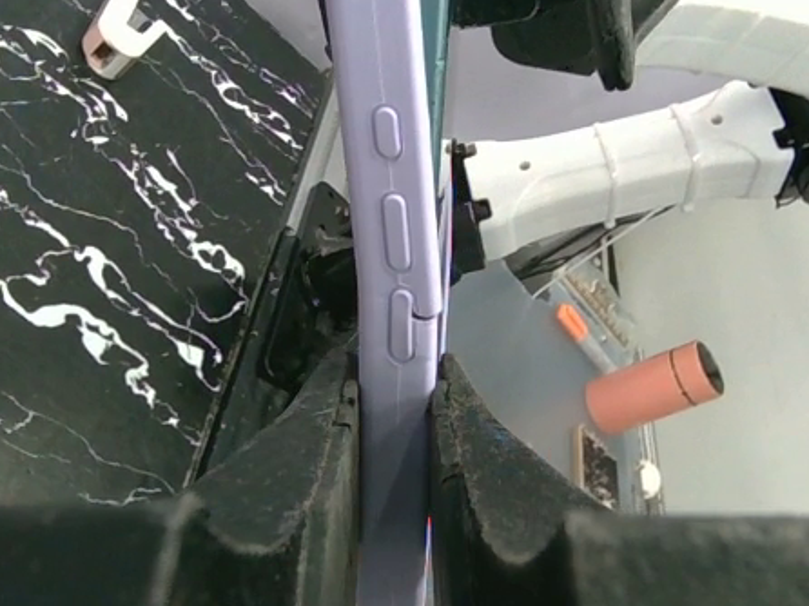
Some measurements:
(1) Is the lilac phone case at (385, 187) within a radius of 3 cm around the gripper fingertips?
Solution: No.
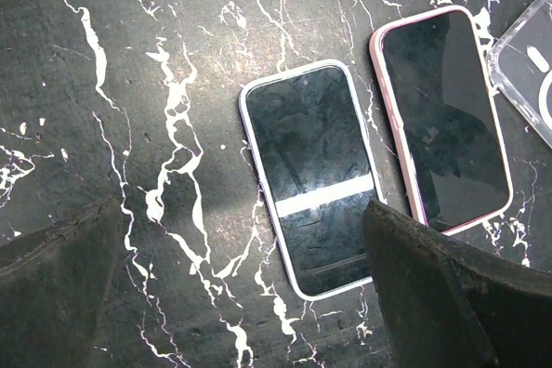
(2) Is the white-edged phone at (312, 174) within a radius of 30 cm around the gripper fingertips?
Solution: Yes.
